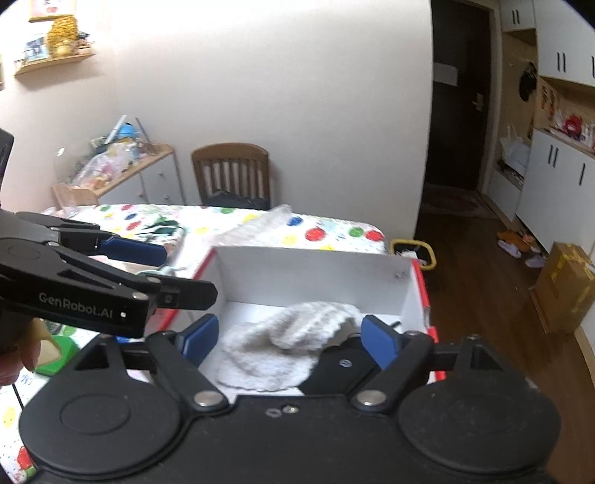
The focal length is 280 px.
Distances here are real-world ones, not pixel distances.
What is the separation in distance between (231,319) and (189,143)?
3.944 feet

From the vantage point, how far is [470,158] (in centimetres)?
234.8

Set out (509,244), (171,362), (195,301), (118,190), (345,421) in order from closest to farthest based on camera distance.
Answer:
(345,421), (171,362), (195,301), (118,190), (509,244)

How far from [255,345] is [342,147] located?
3.537 feet

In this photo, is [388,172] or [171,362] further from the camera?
[388,172]

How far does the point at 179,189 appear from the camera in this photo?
55.94 inches

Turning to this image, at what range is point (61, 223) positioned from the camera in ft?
0.49

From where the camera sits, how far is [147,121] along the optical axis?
4.070ft

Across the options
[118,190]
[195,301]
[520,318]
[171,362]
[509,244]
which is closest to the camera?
[171,362]

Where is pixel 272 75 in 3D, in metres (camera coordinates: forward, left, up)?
(1.036, 0.087, 0.788)

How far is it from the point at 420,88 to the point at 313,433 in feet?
4.21

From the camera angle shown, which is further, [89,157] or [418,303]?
[89,157]

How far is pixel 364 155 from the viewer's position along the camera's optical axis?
1.18 m

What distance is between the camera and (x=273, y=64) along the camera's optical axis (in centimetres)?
100.7

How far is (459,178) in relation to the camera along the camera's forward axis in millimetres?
2503

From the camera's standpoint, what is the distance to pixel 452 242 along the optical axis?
1806 mm

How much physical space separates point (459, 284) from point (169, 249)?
5.164 feet

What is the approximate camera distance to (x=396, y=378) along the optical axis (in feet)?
0.21

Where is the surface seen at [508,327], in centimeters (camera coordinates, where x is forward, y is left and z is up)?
(112.8, -118.1, -40.0)

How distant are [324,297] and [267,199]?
37.29 inches

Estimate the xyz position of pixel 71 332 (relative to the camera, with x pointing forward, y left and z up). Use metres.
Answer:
(0.362, 0.392, -0.139)

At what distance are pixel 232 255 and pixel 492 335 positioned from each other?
1405 mm

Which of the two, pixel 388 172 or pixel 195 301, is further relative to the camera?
pixel 388 172
